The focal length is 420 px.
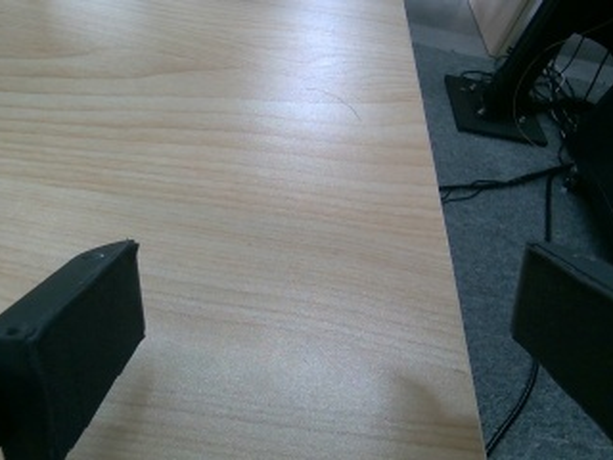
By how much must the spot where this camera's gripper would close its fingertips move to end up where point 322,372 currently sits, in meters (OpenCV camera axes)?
(-0.001, 0.032, -0.002)

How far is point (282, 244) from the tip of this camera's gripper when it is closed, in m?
0.025

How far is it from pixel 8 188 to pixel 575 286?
0.155m

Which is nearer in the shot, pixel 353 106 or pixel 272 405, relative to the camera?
pixel 272 405

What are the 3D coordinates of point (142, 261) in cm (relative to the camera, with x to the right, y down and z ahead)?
(-4.9, 0.9, 12.2)

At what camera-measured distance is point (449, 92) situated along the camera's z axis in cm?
140.6

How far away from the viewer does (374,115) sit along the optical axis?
18.4cm

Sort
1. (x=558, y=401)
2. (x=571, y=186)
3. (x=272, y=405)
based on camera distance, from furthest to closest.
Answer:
1. (x=571, y=186)
2. (x=558, y=401)
3. (x=272, y=405)

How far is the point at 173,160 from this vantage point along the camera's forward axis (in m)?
0.148

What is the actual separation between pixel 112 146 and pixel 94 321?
0.315 feet

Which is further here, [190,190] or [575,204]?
[575,204]

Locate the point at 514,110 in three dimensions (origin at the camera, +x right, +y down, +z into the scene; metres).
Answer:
(0.663, -0.383, 1.348)

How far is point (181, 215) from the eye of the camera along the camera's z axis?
5.27 inches

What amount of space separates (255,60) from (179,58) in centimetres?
3.5

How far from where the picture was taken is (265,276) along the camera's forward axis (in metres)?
0.126

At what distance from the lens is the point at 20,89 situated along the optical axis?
157 mm

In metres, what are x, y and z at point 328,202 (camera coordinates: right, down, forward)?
(0.008, -0.010, 0.148)

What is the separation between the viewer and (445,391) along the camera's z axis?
114 mm

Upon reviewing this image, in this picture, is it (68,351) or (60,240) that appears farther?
(60,240)

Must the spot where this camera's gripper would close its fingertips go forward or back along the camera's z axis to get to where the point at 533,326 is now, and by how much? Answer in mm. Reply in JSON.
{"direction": "back", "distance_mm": 25}

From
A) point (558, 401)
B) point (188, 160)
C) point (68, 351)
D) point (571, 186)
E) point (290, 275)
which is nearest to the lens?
point (68, 351)

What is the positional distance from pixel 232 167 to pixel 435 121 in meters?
1.308

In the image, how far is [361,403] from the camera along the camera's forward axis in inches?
4.25

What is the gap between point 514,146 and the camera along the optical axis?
1.326 meters

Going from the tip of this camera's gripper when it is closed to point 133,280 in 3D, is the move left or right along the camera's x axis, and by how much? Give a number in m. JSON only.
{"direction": "left", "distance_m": 0.040}

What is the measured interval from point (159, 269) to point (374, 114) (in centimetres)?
11.5

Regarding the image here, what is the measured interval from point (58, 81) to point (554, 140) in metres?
1.532
